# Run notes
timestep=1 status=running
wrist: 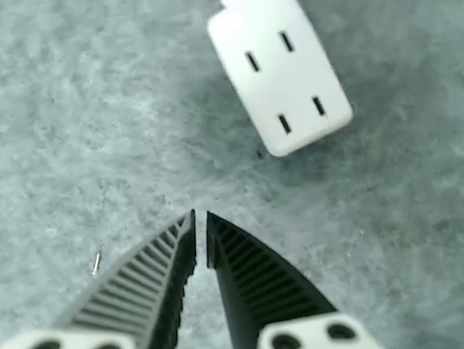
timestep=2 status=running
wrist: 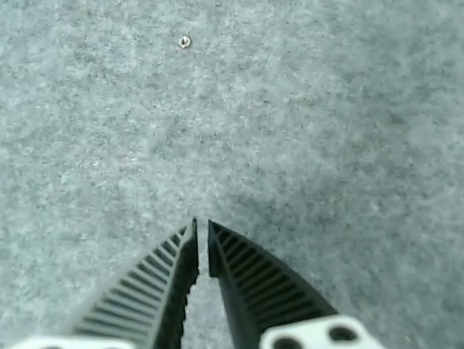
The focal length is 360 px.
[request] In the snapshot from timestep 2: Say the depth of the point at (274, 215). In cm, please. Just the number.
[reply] 15.5
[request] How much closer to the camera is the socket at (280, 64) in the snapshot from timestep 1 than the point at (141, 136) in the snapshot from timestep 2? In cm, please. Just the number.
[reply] 5.0
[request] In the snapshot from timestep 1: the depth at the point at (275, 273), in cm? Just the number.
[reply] 9.5
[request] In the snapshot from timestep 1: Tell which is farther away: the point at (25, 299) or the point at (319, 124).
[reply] point at (25, 299)
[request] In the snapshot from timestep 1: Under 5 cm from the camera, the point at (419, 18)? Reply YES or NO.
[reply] NO
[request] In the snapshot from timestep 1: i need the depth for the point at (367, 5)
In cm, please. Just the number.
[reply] 12.1
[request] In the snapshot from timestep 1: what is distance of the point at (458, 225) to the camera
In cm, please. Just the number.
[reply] 13.1
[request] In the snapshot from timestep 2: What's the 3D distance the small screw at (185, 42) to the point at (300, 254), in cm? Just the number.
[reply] 10.8
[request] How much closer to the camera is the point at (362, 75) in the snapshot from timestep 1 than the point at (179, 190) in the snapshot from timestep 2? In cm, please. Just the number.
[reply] 3.2
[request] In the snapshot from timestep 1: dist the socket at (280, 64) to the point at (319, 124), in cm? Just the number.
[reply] 2.2
